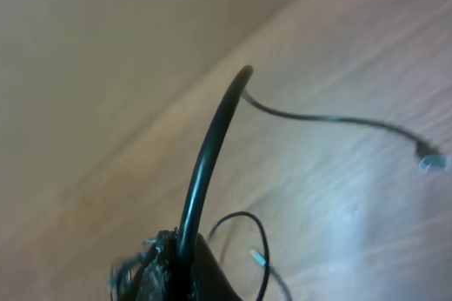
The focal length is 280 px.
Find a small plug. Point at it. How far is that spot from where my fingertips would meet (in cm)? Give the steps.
Where the fingertips would meet: at (186, 246), depth ≈ 9.5 cm
Small plug: at (435, 162), depth ≈ 33.2 cm
Ahead = object depth − fingertip depth = 33.2 − 9.5 = 23.7 cm
Right of the fingertips ≈ 29.7 cm
Down from the fingertips ≈ -1.2 cm
Distance = √(ahead² + right² + down²) = √(23.7² + 29.7² + (-1.2)²) = 38.0 cm
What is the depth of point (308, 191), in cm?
40.9
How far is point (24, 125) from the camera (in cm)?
48.6
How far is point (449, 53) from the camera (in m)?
0.35
